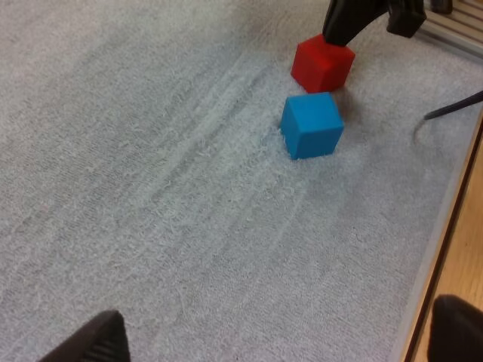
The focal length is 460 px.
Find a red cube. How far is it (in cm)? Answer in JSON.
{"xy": [322, 63], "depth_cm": 41.2}
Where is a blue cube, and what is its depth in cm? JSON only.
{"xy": [311, 124], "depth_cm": 37.5}
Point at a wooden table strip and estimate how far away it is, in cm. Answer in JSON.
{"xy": [460, 248], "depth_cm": 36.7}
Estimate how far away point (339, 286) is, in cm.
34.1
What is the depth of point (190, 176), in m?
0.383
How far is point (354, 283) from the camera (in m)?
0.343
